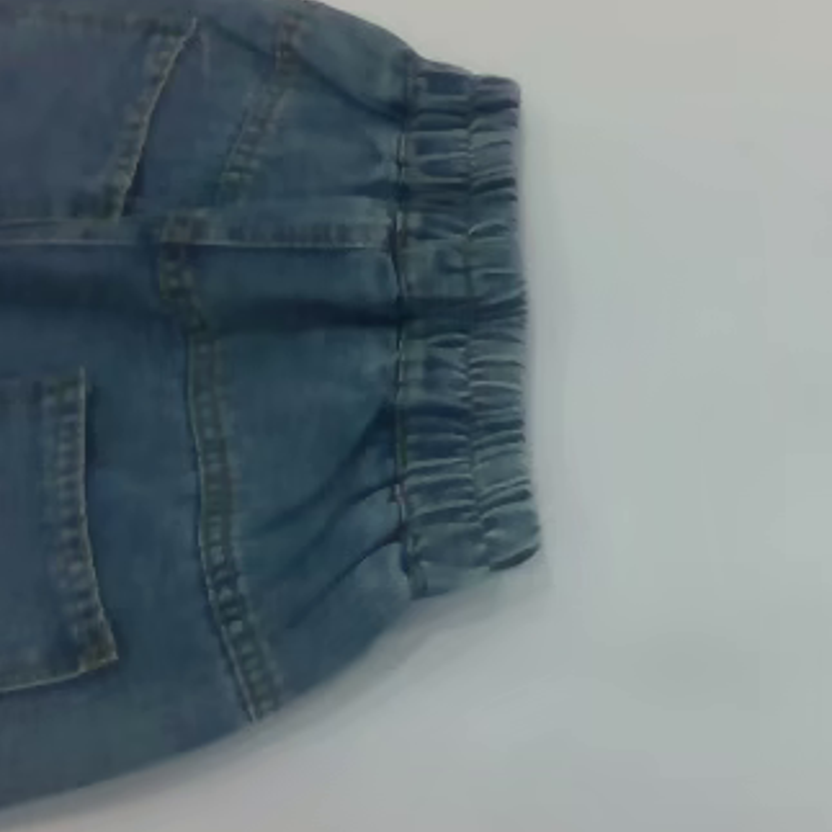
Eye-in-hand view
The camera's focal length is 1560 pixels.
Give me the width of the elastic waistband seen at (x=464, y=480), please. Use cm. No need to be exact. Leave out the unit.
4

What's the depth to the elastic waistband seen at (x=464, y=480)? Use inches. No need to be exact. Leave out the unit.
19

